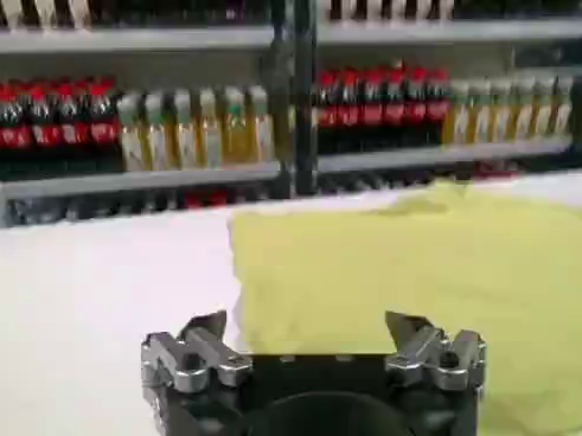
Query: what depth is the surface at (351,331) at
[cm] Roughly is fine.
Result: 35 centimeters
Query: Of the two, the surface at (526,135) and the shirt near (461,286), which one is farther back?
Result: The surface at (526,135)
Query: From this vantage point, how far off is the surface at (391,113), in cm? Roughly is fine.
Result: 119 centimeters
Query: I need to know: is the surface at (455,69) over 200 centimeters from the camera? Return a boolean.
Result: False
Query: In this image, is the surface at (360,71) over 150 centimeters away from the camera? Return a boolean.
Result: False
